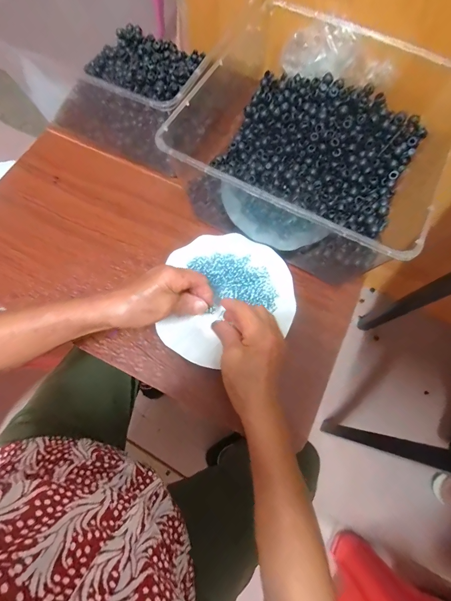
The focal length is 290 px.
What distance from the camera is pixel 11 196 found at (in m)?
0.44

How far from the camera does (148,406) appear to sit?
33.62 inches

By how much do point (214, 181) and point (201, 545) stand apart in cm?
55.1

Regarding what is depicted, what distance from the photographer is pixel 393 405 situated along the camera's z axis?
0.89 meters

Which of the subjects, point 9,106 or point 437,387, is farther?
point 9,106

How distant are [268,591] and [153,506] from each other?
15.2cm

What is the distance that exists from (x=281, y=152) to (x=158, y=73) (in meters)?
0.24

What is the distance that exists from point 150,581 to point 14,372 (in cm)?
85.6

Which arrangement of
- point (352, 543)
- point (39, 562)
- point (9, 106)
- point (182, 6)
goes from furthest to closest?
1. point (9, 106)
2. point (352, 543)
3. point (182, 6)
4. point (39, 562)

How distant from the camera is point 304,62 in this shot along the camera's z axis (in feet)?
1.48

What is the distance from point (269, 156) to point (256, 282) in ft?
0.69

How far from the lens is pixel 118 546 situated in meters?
0.25

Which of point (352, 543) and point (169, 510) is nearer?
point (169, 510)

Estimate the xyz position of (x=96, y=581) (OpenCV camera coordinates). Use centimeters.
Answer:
(-9.5, 20.6, 21.4)

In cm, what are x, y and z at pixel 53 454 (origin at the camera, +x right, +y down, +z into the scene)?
(-21.5, 19.3, 36.3)

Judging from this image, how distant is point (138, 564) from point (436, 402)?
0.87 meters

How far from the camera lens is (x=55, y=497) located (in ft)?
0.83

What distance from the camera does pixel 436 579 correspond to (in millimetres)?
701

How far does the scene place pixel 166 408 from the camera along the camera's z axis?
2.800ft

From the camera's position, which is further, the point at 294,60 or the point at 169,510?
the point at 294,60

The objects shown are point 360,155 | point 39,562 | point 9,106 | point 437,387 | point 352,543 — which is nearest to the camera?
point 39,562

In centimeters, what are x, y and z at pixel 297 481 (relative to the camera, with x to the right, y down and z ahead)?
(7.0, 17.6, 28.4)

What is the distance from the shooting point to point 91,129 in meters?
0.48
